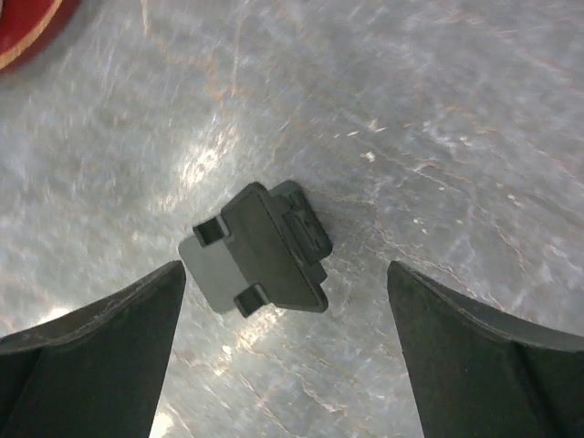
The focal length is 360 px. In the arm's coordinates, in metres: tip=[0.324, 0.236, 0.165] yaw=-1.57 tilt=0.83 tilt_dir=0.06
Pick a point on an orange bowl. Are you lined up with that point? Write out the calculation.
Orange bowl: at (31, 23)
Going straight down, the gripper lands at: (288, 263)
Gap right in the image: about -0.217 m
Gap up in the image: about 0.177 m
Image right, in the arm's axes = (cos(yaw), sin(yaw)) = (cos(-1.57), sin(-1.57)) = (0.001, -1.000)
Image up, in the arm's axes = (-sin(yaw), cos(yaw)) = (1.000, 0.001)
Move = gap right * image right + gap up * image up = -0.217 * (0.001, -1.000) + 0.177 * (1.000, 0.001) = (0.177, 0.217) m
Target = tip + move = (0.324, 0.236) + (0.177, 0.217) = (0.501, 0.453) m
Distance to move = sqrt(0.177^2 + 0.217^2) = 0.280 m
Lined up (within 0.02 m)? 0.280 >= 0.02, so no
